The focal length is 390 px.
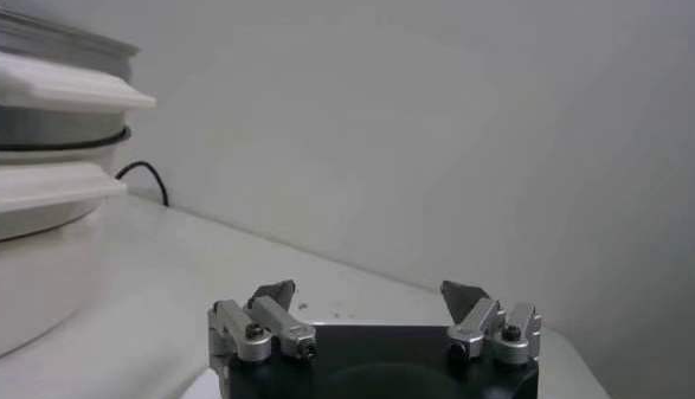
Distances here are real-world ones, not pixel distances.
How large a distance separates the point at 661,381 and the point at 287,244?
21.60 inches

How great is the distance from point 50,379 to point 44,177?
136 millimetres

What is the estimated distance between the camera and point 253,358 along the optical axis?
5.52 inches

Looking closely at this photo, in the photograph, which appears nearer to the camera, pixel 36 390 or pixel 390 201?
pixel 36 390

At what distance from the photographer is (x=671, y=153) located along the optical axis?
46.7 centimetres

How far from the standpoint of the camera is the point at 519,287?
1.756ft

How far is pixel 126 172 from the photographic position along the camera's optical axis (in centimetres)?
61.9

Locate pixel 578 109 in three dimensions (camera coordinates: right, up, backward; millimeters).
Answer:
(284, 110, -477)

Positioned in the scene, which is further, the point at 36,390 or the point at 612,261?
the point at 612,261

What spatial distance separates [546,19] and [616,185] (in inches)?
8.75

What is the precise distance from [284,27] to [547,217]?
17.05 inches

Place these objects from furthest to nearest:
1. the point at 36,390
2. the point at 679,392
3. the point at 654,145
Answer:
the point at 679,392, the point at 654,145, the point at 36,390

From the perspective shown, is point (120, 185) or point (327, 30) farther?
point (327, 30)

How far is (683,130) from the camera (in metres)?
0.46

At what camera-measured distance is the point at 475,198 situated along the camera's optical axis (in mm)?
523

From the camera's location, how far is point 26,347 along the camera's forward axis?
0.28m

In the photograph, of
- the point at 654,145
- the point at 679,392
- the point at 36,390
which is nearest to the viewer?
the point at 36,390

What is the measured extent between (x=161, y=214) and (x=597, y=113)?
0.60 meters

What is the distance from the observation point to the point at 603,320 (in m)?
0.52

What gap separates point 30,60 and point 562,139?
1.703ft

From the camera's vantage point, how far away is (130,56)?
283 millimetres

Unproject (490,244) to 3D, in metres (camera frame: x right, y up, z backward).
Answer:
(0.195, -0.061, -0.531)

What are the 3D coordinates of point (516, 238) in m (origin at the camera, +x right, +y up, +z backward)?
(0.227, -0.052, -0.523)
